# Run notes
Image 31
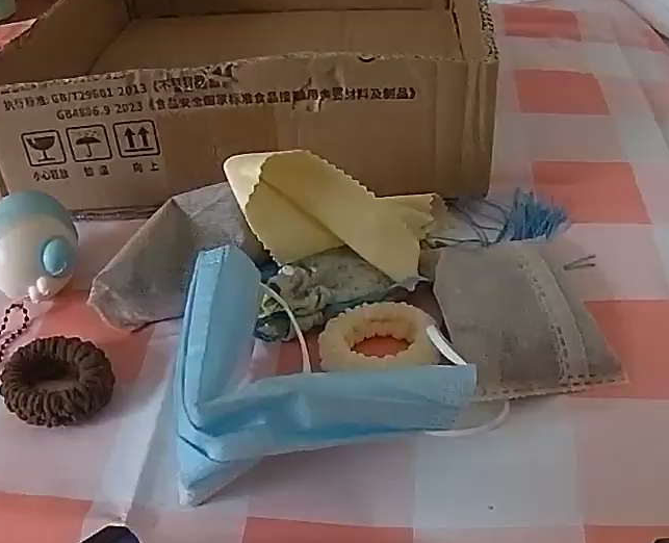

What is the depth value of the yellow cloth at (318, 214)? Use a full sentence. Measured from the camera, the yellow cloth at (318, 214) is 29.9 centimeters away.
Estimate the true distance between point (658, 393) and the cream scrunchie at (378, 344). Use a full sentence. The real-world distance between point (658, 393) and the cream scrunchie at (378, 344) is approximately 11.0 centimeters.
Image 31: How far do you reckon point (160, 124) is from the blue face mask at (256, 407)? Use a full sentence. Point (160, 124) and the blue face mask at (256, 407) sit about 17.2 centimeters from each other.
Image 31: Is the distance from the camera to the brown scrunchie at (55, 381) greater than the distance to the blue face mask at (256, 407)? yep
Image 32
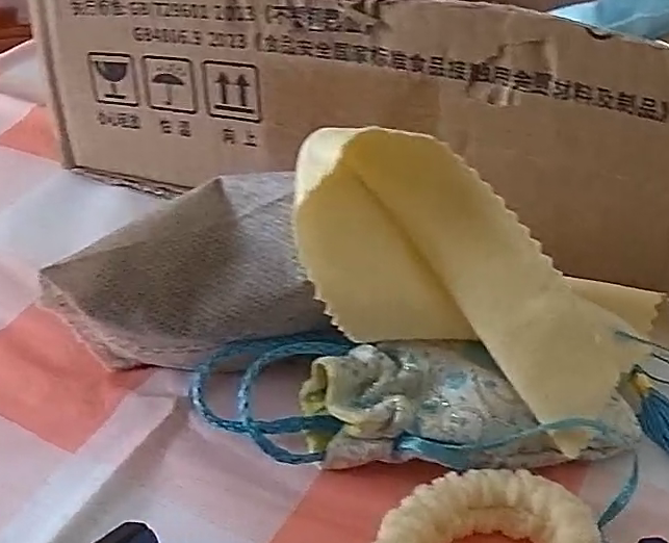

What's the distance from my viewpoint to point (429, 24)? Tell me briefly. Looking through the camera, point (429, 24) is about 19.5 centimeters away.
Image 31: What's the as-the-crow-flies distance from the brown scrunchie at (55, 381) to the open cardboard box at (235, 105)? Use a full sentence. The direct distance between the brown scrunchie at (55, 381) and the open cardboard box at (235, 105) works out to 13.9 centimeters.
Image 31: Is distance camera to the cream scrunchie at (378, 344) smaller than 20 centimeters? nope
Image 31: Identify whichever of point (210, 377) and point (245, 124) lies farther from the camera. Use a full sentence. Of point (210, 377) and point (245, 124), the camera is farther from point (245, 124).
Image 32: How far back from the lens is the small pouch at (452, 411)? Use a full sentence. The small pouch at (452, 411) appears at a camera distance of 16.1 centimeters.
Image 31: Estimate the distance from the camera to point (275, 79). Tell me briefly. The distance from the camera to point (275, 79) is 32.7 centimeters.
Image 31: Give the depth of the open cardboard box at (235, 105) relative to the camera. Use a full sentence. Relative to the camera, the open cardboard box at (235, 105) sits at a depth of 33.5 centimeters.
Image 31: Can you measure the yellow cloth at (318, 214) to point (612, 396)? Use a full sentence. In the real scene, the yellow cloth at (318, 214) and point (612, 396) are separated by 13.1 centimeters, point to point.
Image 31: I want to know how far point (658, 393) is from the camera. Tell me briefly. The camera is separated from point (658, 393) by 27.2 centimeters.
